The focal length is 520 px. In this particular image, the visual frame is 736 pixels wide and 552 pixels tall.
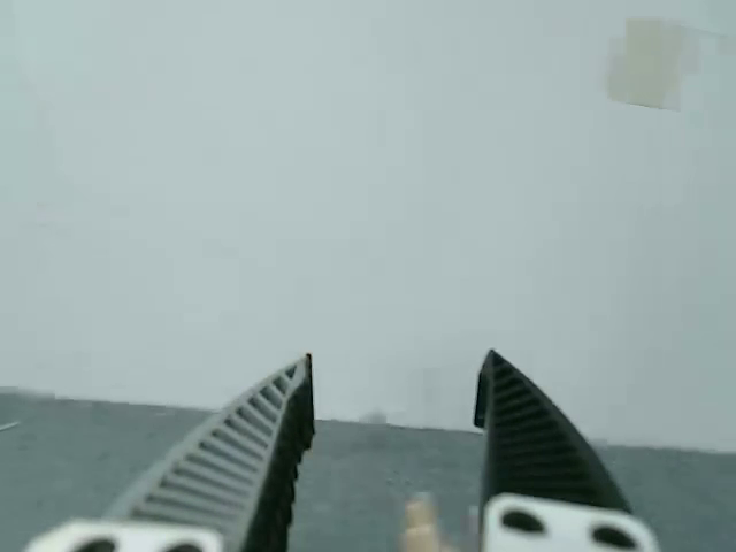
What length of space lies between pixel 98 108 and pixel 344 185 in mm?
226

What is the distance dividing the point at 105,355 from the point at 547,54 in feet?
1.640

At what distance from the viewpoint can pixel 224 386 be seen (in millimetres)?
536

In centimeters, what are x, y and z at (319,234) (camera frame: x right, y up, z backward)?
(-3.5, 3.7, -48.9)

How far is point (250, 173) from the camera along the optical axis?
47.5cm

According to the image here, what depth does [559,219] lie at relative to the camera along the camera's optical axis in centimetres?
47.8

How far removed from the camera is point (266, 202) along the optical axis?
1.581 feet

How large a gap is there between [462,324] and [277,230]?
0.200 meters

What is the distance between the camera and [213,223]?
0.489 m

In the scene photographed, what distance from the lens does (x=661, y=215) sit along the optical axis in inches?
18.64

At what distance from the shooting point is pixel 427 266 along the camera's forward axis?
0.494 m

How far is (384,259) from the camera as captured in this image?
0.494 metres

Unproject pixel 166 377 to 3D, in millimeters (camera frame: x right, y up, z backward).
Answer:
(-194, -106, -534)

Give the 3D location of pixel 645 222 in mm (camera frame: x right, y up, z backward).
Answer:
(262, 47, -476)

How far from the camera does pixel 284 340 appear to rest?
521 millimetres

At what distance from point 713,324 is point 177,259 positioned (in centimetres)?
51.5

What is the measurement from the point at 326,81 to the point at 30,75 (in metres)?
0.257

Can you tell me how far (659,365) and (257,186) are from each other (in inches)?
16.72
